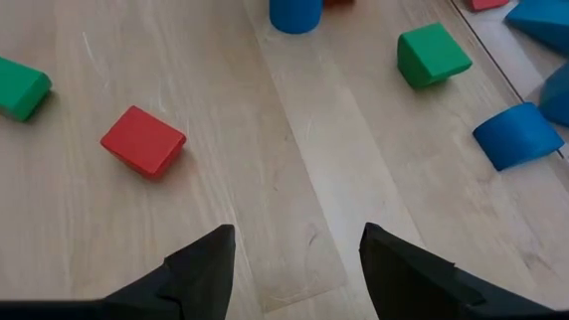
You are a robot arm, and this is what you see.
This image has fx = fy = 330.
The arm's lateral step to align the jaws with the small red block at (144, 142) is 8.1 cm left.
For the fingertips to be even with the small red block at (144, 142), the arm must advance 7.9 cm.
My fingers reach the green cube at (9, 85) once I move 16.9 cm left, 4.1 cm up and 10.5 cm forward.
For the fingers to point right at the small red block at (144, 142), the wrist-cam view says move up.
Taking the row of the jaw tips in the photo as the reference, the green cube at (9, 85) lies above it.
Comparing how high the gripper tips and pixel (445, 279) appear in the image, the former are higher.
